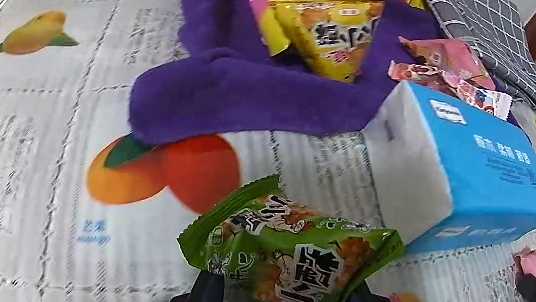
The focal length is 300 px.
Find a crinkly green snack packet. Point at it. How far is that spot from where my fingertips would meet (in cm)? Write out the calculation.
Where the fingertips would meet: pixel (279, 270), depth ≈ 13.1 cm
Crinkly green snack packet: pixel (293, 259), depth ≈ 9.7 cm
Forward = object depth − fingertip depth = 9.7 − 13.1 = -3.4 cm
Right of the fingertips ≈ 0.5 cm
Down from the fingertips ≈ -1.3 cm
Total distance = √(forward² + right² + down²) = √((-3.4)² + 0.5² + (-1.3)²) = 3.7 cm
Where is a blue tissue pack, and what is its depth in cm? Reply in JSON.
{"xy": [483, 170], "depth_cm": 14.1}
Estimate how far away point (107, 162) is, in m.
0.14
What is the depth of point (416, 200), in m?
0.15
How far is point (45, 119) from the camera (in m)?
0.14
